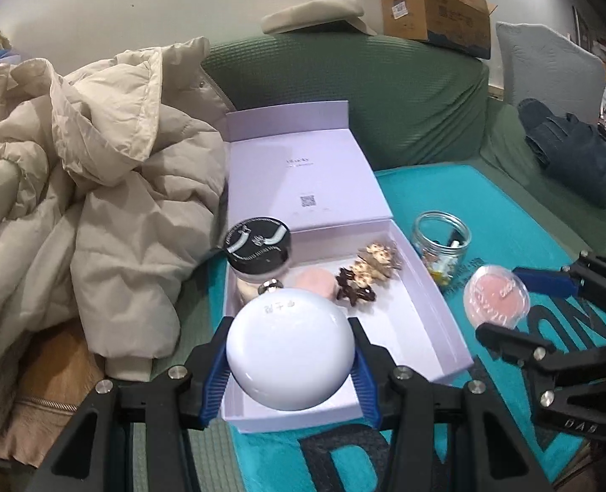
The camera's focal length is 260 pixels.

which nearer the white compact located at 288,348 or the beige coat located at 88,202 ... the white compact
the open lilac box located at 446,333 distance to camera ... 22.3 cm
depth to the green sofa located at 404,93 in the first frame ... 48.4 cm
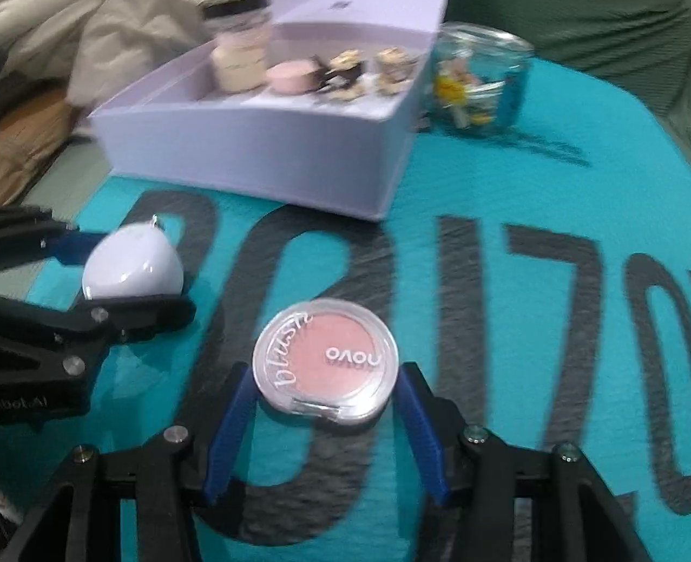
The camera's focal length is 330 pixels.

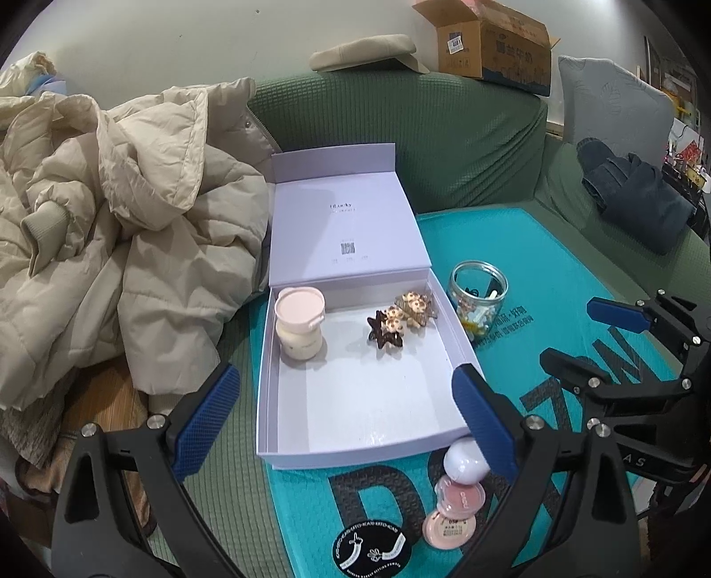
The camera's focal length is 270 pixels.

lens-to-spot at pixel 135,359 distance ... 23.8 cm
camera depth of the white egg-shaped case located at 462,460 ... 19.4 cm
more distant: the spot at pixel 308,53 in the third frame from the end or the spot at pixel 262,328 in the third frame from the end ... the spot at pixel 308,53 in the third frame from the end
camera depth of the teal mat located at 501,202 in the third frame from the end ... 43.3 cm
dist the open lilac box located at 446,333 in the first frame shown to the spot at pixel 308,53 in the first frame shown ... 48.9 cm
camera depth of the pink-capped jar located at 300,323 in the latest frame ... 28.6 cm
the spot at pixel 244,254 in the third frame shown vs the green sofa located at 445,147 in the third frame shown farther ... the green sofa located at 445,147 in the third frame shown
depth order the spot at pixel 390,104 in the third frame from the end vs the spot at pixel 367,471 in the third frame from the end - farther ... the spot at pixel 390,104 in the third frame from the end
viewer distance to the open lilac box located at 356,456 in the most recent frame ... 21.1 cm
